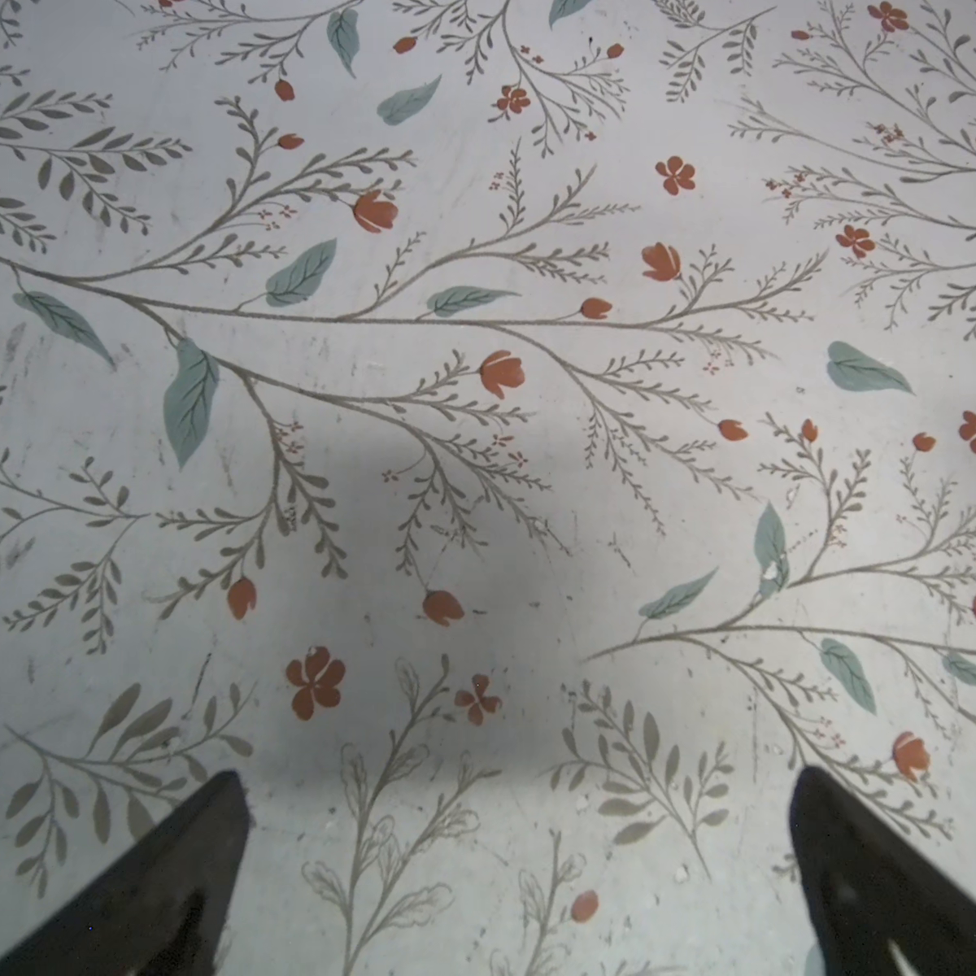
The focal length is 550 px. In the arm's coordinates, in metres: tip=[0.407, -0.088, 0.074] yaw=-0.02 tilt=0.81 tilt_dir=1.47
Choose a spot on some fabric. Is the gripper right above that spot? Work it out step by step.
Fabric: pixel (503, 421)
Going straight down, the gripper lands at: (494, 764)
Error right in the image ≈ 0.002 m
Error up in the image ≈ 0.096 m
Image right, in the arm's axes = (cos(yaw), sin(yaw)) = (cos(-0.02), sin(-0.02)) = (1.000, -0.020)
Image up, in the arm's axes = (-sin(yaw), cos(yaw)) = (0.020, 1.000)
Move = error right × image right + error up × image up = 0.002 × (1.000, -0.020) + 0.096 × (0.020, 1.000) = (0.004, 0.096) m
Goal = tip + move = (0.407, -0.088) + (0.004, 0.096) = (0.411, 0.008) m
Distance to move = √(0.004² + 0.096²) = 0.096 m
Lined up (within 0.02 m)? 0.096 ≥ 0.02, so no
